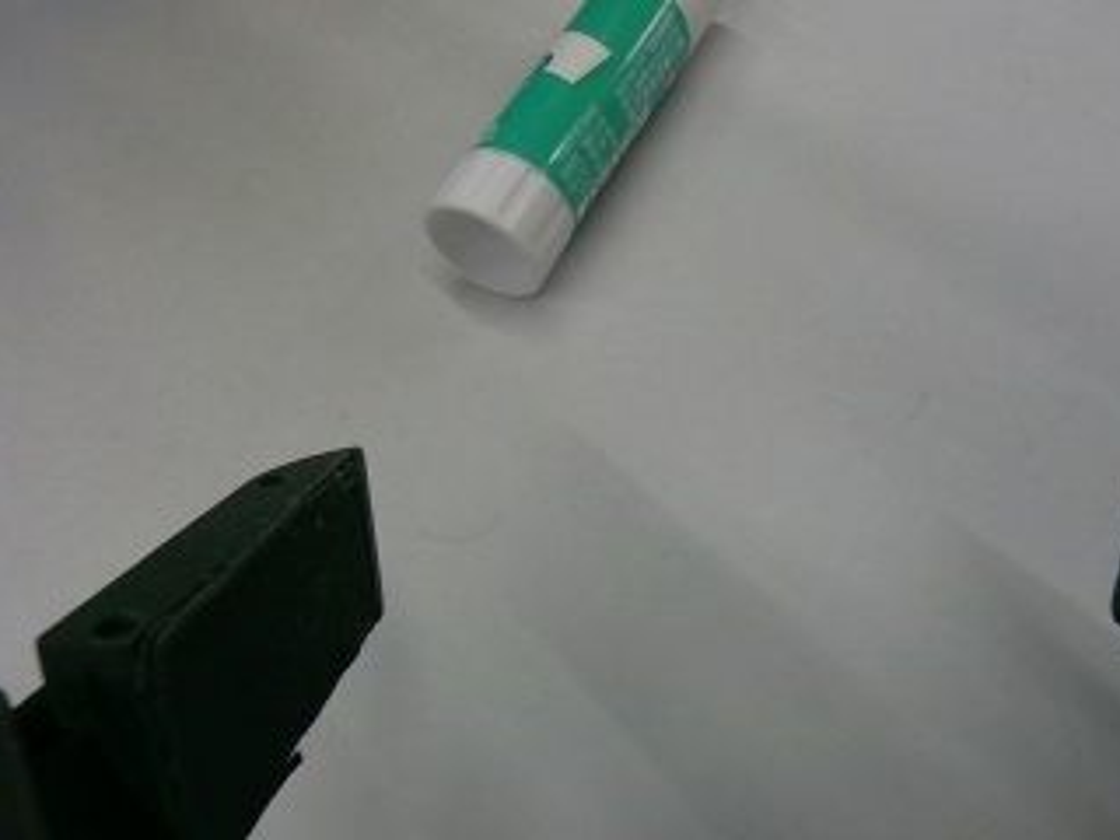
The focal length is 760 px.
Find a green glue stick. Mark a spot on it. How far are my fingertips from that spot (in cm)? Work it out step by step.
Where the fingertips would meet: at (734, 463), depth ≈ 11.2 cm
Green glue stick: at (519, 194), depth ≈ 13.7 cm
Ahead = object depth − fingertip depth = 13.7 − 11.2 = 2.5 cm
Right of the fingertips ≈ -3.7 cm
Down from the fingertips ≈ -4.7 cm
Distance = √(ahead² + right² + down²) = √(2.5² + (-3.7)² + (-4.7)²) = 6.5 cm
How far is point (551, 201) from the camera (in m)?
0.14
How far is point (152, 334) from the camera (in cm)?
16.0
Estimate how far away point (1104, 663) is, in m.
0.11
